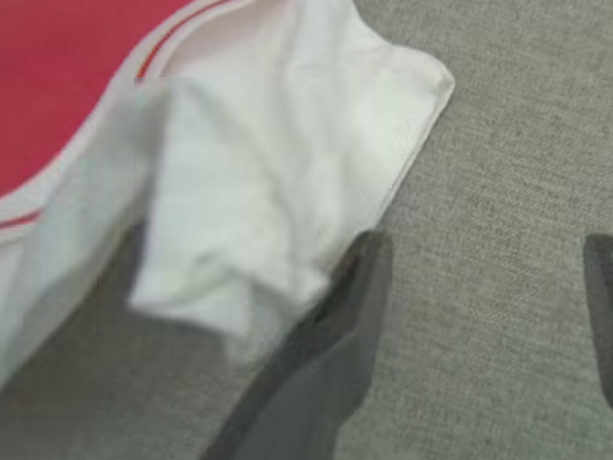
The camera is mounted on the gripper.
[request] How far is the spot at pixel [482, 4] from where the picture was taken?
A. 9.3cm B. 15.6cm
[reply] B
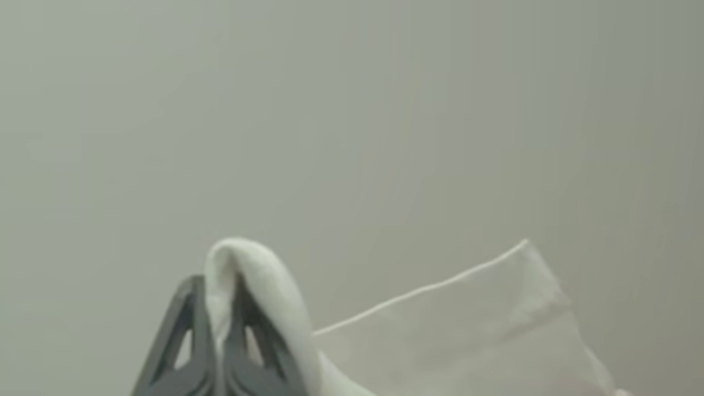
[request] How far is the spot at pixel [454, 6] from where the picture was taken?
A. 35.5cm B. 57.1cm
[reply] A
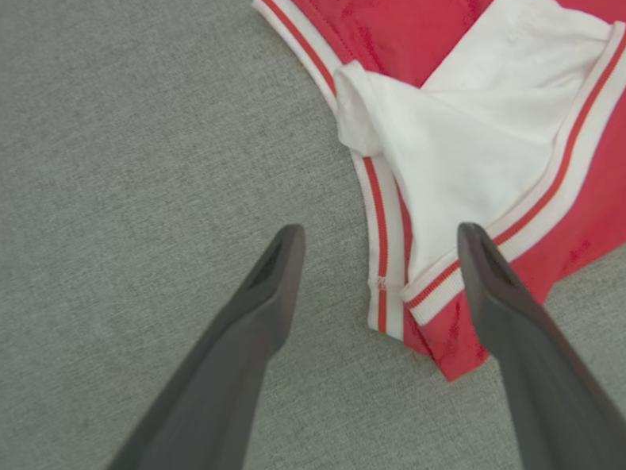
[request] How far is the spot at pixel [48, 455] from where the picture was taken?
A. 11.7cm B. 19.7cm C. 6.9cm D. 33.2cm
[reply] B
